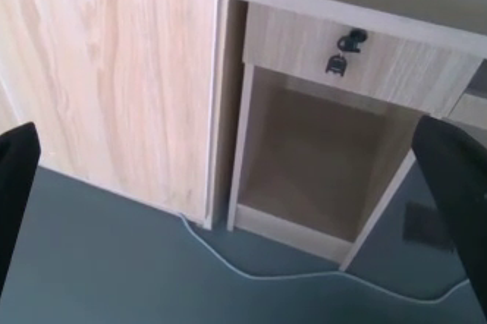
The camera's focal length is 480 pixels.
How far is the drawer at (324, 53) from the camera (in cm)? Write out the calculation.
Real size: about 29.2 cm
Edge pixels: (247, 35), (464, 87)
Size in the image = sqrt((464 - 247)^2 + (87 - 35)^2) = 223 px
Distance = focal length * real size / size in the image = 480 * 29.2 / 223 = 62.9 cm
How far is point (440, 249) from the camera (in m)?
1.153
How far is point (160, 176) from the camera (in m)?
1.024
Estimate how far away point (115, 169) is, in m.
1.064
